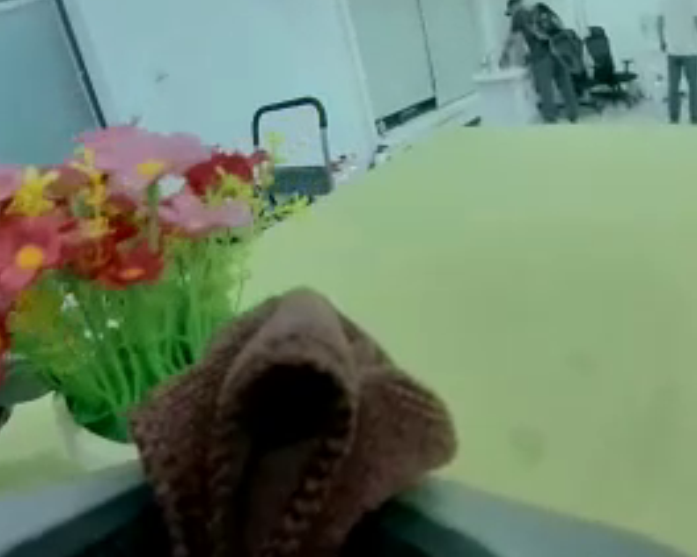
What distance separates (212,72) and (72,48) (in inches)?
37.47

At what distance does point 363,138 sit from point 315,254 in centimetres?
347.2

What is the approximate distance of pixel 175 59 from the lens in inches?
85.76

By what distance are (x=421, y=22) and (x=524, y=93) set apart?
58.81 inches

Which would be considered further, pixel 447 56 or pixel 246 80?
pixel 447 56

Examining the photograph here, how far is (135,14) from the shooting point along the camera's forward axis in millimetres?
1909

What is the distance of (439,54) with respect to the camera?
4.789 m

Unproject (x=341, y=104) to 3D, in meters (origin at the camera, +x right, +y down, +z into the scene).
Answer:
(-0.020, -1.545, 3.399)

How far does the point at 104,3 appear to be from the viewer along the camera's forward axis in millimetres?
1749

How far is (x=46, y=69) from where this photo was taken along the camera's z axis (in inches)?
71.59

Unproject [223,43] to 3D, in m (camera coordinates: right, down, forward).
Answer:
(-0.813, -1.638, 2.408)

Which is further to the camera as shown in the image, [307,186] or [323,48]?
[323,48]

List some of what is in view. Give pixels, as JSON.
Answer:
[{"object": "brown knitted cloth", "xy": [281, 421]}]

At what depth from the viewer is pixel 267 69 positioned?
9.013ft

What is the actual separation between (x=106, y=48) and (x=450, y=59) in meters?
4.491

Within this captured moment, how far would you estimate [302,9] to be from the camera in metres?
2.867

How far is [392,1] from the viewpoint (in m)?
3.919
